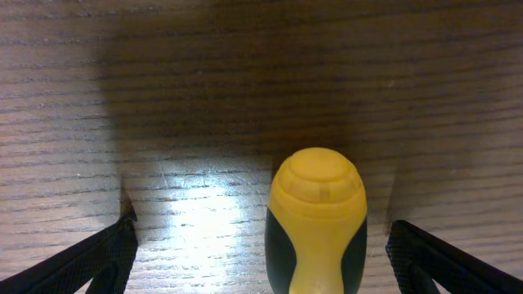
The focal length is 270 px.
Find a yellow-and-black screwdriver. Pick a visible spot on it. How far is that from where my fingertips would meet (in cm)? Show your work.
Where the fingertips would meet: pixel (258, 243), depth ≈ 9.5 cm
Yellow-and-black screwdriver: pixel (316, 211), depth ≈ 6.4 cm
Forward = object depth - fingertip depth = 6.4 - 9.5 = -3.1 cm
Right of the fingertips ≈ 1.4 cm
Down from the fingertips ≈ -1.9 cm
Straight-line distance = sqrt(forward^2 + right^2 + down^2) = sqrt((-3.1)^2 + 1.4^2 + (-1.9)^2) = 3.9 cm
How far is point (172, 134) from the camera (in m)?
0.08
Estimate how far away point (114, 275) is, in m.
0.08
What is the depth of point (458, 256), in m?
0.07
